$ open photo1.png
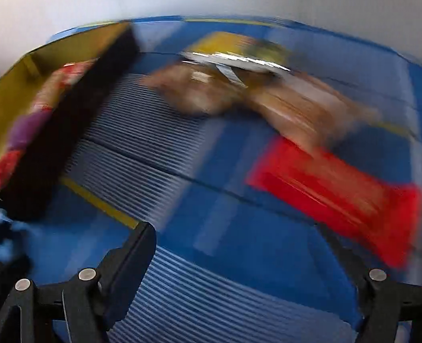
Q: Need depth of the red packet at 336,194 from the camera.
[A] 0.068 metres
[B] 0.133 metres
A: [B] 0.133 metres
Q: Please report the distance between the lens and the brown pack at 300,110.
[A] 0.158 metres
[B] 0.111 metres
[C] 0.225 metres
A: [A] 0.158 metres
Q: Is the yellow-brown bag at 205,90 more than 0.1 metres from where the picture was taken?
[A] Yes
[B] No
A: [A] Yes
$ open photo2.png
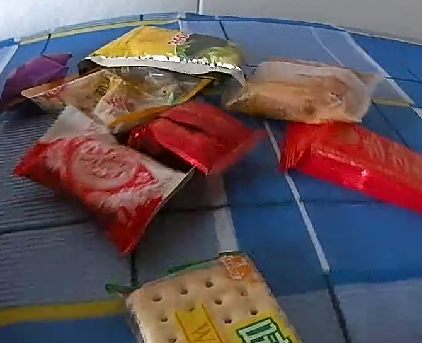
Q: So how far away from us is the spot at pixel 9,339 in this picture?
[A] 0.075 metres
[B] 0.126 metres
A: [B] 0.126 metres
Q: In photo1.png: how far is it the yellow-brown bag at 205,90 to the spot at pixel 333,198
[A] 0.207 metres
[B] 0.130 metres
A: [B] 0.130 metres
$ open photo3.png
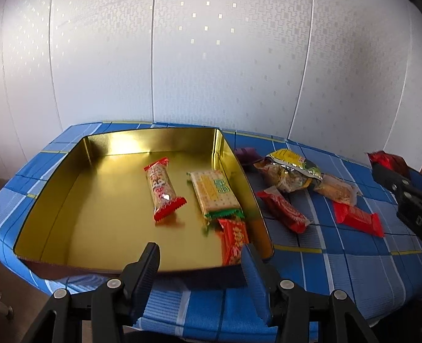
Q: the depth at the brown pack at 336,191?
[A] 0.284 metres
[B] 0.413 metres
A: [A] 0.284 metres
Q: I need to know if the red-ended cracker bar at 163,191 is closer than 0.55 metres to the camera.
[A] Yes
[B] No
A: [A] Yes
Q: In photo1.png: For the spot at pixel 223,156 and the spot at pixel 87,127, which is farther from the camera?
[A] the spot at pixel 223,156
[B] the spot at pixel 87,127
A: [B] the spot at pixel 87,127
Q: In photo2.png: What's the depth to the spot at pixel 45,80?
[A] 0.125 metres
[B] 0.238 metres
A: [B] 0.238 metres
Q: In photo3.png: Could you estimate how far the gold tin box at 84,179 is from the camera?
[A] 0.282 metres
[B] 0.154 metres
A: [A] 0.282 metres
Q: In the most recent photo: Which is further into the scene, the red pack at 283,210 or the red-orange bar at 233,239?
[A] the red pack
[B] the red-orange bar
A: [A] the red pack
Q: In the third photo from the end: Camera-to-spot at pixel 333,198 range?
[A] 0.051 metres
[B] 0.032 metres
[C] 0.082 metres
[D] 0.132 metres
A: [D] 0.132 metres
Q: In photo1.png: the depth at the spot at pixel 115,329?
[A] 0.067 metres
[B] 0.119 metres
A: [B] 0.119 metres
